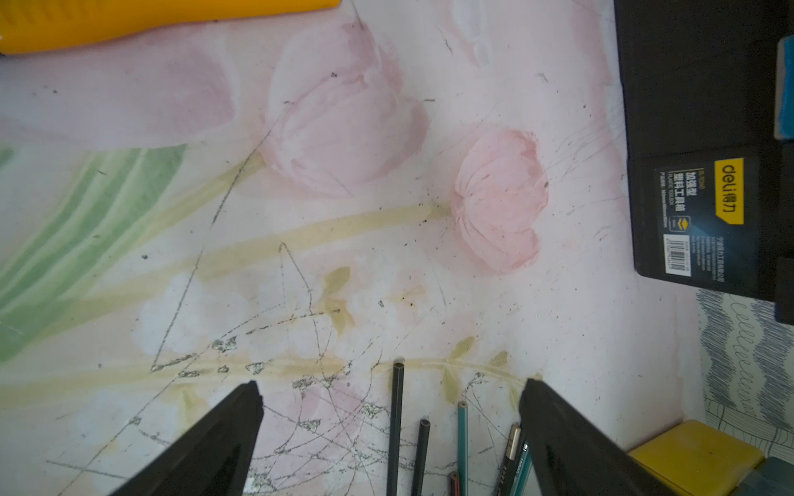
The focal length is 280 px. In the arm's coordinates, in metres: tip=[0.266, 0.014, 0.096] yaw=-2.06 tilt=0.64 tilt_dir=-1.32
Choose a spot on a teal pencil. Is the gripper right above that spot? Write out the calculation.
Teal pencil: at (461, 405)
Going straight down, the gripper lands at: (326, 326)
Offset right in the picture ≈ 0.104 m
Offset up in the picture ≈ -0.074 m
Picture right, in the arm's axes = (cos(yaw), sin(yaw)) = (cos(-2.06), sin(-2.06)) = (-0.470, -0.883)
Picture up, in the arm's axes = (-sin(yaw), cos(yaw)) = (0.883, -0.470)
Move = offset right × picture right + offset up × picture up = 0.104 × (-0.470, -0.883) + (-0.074) × (0.883, -0.470) = (-0.114, -0.057) m
Target = tip + move = (0.266, 0.014) + (-0.114, -0.057) = (0.152, -0.043) m
Length of the move = √((-0.114)² + (-0.057)²) = 0.127 m
Lined up (within 0.02 m)? 0.127 ≥ 0.02, so no
